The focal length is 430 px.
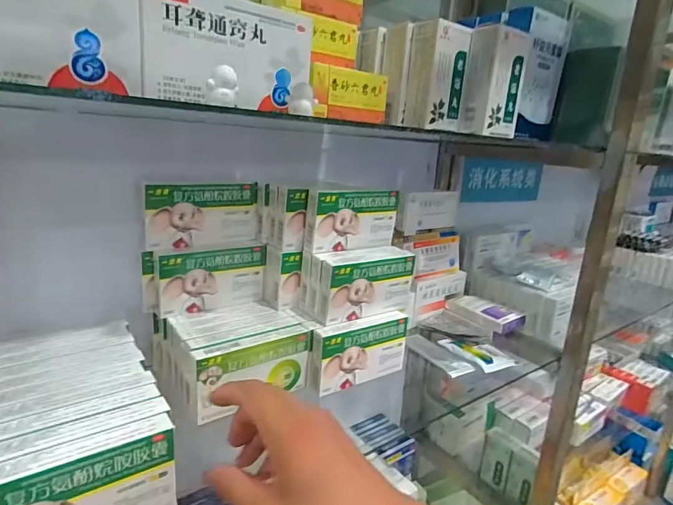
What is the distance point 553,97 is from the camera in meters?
0.613

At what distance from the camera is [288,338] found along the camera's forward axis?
0.476m

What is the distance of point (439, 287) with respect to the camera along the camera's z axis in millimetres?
715

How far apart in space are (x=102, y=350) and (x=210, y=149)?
0.253 m

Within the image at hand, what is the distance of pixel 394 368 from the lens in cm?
56.5

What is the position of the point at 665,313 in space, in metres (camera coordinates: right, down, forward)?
(1.053, 0.197, 1.381)

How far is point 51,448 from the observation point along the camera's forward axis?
0.285m

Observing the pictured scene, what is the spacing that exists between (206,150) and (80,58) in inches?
8.15

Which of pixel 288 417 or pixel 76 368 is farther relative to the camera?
pixel 76 368

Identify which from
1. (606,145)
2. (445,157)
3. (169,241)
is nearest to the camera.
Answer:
(169,241)

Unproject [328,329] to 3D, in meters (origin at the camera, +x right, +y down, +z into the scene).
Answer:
(-0.009, 0.088, 0.493)

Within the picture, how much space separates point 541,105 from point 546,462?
536 mm

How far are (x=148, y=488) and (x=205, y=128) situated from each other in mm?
373

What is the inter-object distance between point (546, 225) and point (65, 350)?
1030 mm

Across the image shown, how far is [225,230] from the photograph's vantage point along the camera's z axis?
0.528 meters

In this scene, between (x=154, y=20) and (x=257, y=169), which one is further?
(x=257, y=169)

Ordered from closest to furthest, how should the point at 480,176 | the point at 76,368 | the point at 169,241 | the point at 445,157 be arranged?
the point at 76,368
the point at 169,241
the point at 445,157
the point at 480,176

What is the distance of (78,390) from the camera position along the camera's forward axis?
350 mm

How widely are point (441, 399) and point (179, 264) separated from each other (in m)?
0.628

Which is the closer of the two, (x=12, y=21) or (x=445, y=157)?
(x=12, y=21)

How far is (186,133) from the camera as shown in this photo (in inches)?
19.60

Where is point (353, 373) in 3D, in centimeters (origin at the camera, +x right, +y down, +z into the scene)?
(2.0, 14.4, 51.6)

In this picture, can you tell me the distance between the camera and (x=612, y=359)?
1.123 m
